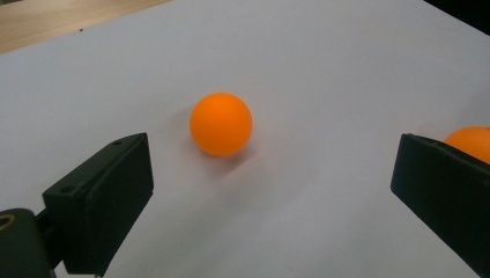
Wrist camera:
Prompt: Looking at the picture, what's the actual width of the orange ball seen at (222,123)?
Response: Side to side, the width of the orange ball seen at (222,123) is about 0.039 m.

